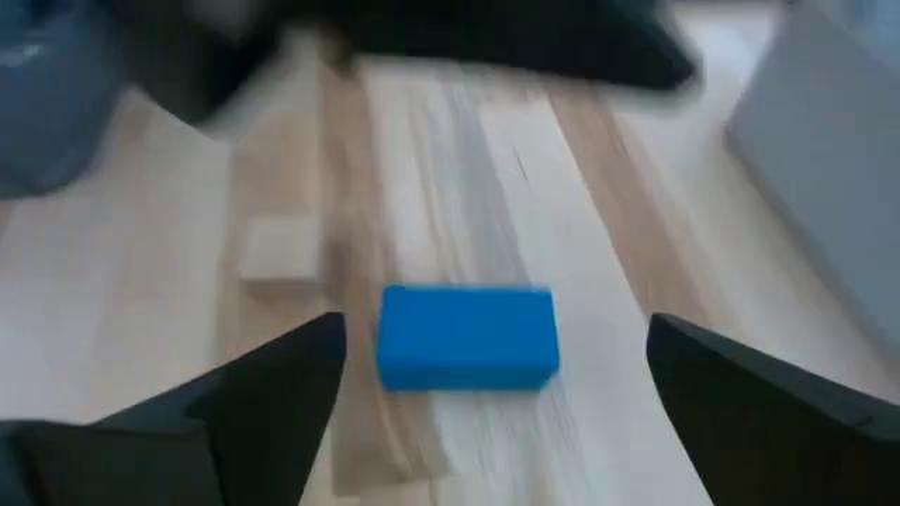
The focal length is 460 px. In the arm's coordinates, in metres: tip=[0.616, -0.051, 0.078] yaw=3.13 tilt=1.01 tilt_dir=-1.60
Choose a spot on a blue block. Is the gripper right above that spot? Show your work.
Blue block: pixel (467, 338)
Where the gripper would land: (477, 425)
Error right in the image ≈ -0.005 m
Error up in the image ≈ 0.018 m
Image right, in the arm's axes = (cos(yaw), sin(yaw)) = (cos(3.13), sin(3.13)) = (-1.000, 0.012)
Image up, in the arm's axes = (-sin(yaw), cos(yaw)) = (-0.012, -1.000)
Move = error right * image right + error up * image up = -0.005 * (-1.000, 0.012) + 0.018 * (-0.012, -1.000) = (0.005, -0.018) m
Goal = tip + move = (0.616, -0.051) + (0.005, -0.018) = (0.621, -0.069) m
Distance to move = sqrt(0.005^2 + (-0.018)^2) = 0.019 m
Lined up (within 0.02 m)? 0.019 < 0.02, so yes
